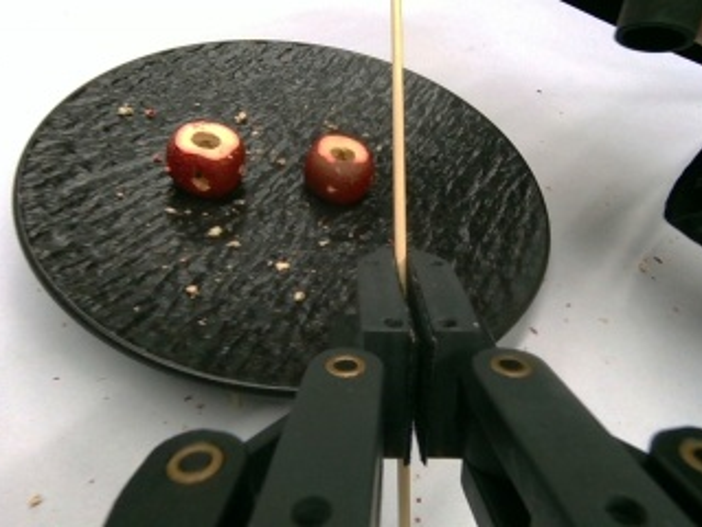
What distance separates the black plate at (x=108, y=297) from the camera? -> Approximately 5.6 inches.
What distance separates the surface at (x=564, y=77) from the camera? -> Approximately 13.6 inches.
What distance separates the surface at (x=347, y=130) from the camera? -> Approximately 9.4 inches.
What distance separates the surface at (x=472, y=211) from the camera? -> Approximately 8.1 inches.
